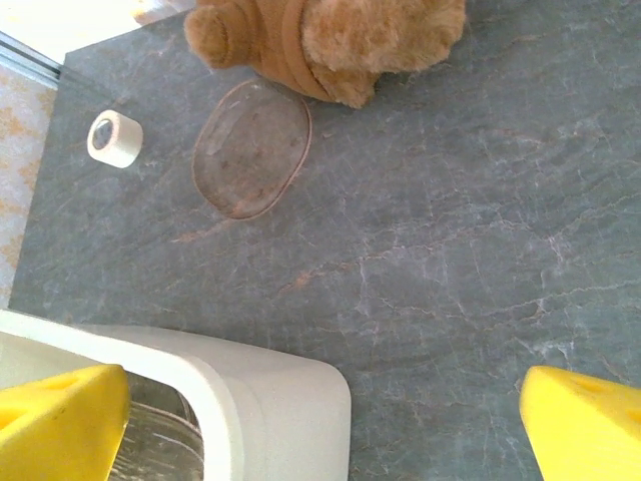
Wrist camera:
### How far apart are the jaw tips and the brown plush teddy bear @ (328, 49)?
(A) 26 centimeters
(B) 46 centimeters
A

